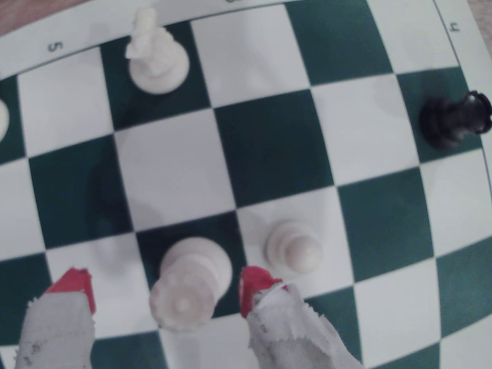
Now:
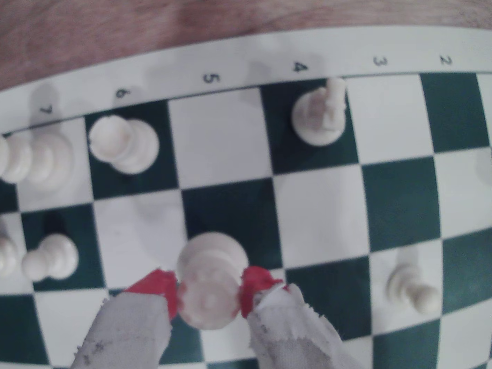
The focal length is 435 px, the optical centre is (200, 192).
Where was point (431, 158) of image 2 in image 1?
[307, 91]
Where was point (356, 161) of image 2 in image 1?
[207, 105]
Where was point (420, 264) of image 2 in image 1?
[310, 219]
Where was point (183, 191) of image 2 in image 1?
[30, 160]
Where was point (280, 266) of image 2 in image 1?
[130, 230]
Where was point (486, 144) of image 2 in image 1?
[388, 71]
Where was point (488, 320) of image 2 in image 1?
[430, 288]
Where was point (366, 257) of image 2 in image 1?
[232, 214]
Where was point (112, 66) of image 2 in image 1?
out of view
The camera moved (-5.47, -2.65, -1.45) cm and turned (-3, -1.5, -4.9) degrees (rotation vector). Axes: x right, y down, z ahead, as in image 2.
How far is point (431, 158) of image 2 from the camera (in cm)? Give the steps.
Same point in image 1: (307, 91)
Lens distortion: too large to triangulate
Depth ~ 16.4 cm
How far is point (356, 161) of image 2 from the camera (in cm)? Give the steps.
Same point in image 1: (207, 105)
Lens distortion: too large to triangulate
Depth ~ 16.8 cm
